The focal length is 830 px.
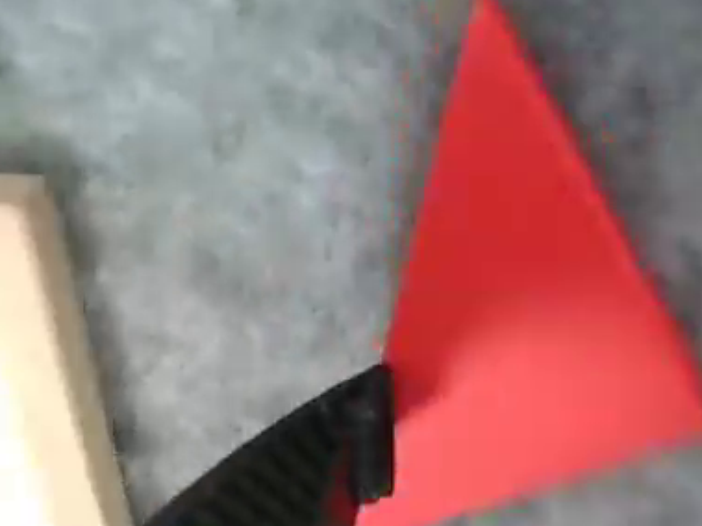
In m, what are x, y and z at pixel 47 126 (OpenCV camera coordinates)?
(-0.040, -0.018, 0.118)

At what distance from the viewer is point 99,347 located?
0.136m

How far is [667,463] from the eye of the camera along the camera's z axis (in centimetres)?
12.9

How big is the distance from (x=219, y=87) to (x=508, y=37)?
0.038 m

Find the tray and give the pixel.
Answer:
(32, 354)

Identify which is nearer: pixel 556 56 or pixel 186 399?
pixel 556 56

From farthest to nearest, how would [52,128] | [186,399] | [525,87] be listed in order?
[186,399] → [52,128] → [525,87]

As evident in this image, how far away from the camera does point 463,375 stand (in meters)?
0.120

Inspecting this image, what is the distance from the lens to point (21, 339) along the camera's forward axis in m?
0.127

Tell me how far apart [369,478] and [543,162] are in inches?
1.91

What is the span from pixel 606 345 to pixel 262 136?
0.180 feet

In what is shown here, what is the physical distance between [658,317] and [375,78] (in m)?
0.049

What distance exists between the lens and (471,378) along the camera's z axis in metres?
0.120

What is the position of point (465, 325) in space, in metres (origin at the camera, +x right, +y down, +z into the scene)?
(0.016, 0.009, 0.116)

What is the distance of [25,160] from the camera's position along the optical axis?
121 mm

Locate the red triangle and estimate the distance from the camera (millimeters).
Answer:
[543,319], 113 millimeters

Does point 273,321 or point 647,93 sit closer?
point 647,93

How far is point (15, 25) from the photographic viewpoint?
111 millimetres

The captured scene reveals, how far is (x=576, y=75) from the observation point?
10.2 centimetres
